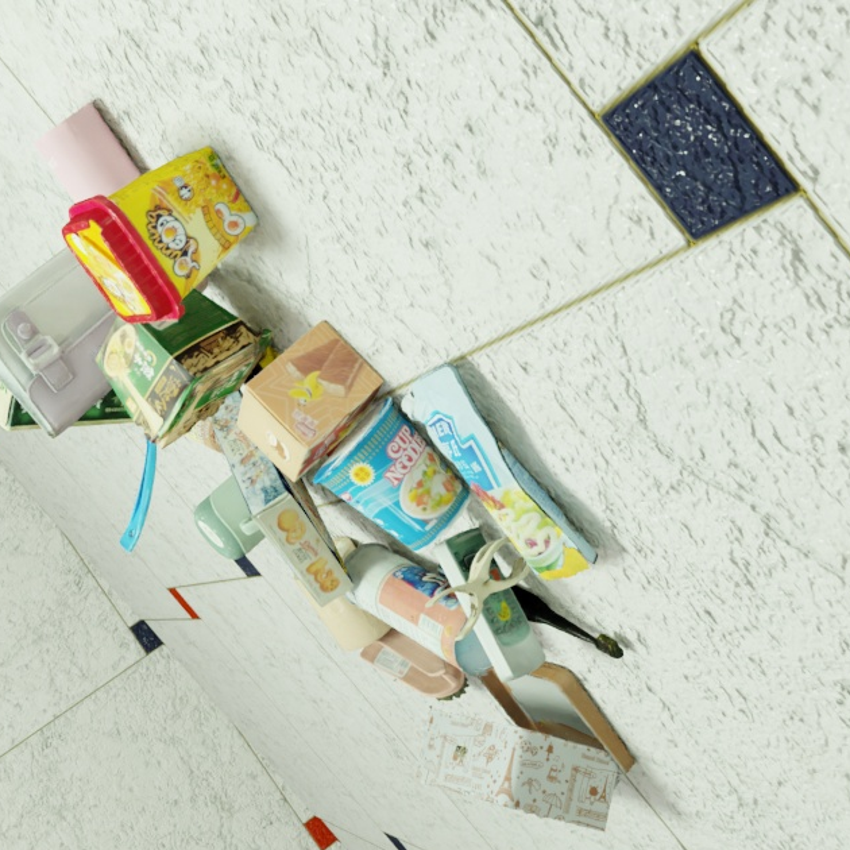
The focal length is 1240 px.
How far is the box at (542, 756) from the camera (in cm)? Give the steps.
Opposite edges: (424, 760), (635, 760)
Physical size ≈ 21.1 cm
Size in the image = 635 - 424 = 211 px
Distance = focal length * physical size / size in the image = 1240 * 21.1 / 211 = 124.0 cm
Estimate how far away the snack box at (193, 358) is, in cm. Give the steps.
Opposite edges: (126, 410), (243, 319)
Physical size ≈ 13.4 cm
Size in the image = sqrt((243 - 126)^2 + (410 - 319)^2) = 148 px
Distance = focal length * physical size / size in the image = 1240 * 13.4 / 148 = 112.3 cm
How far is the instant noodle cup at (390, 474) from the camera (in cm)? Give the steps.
Opposite edges: (346, 437), (448, 526)
Physical size ≈ 11.6 cm
Size in the image = sqrt((448 - 346)^2 + (526 - 437)^2) = 135 px
Distance = focal length * physical size / size in the image = 1240 * 11.6 / 135 = 106.5 cm
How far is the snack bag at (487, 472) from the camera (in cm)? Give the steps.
Opposite edges: (419, 377), (572, 577)
Physical size ≈ 19.5 cm
Size in the image = sqrt((572 - 419)^2 + (577 - 377)^2) = 252 px
Distance = focal length * physical size / size in the image = 1240 * 19.5 / 252 = 96.0 cm
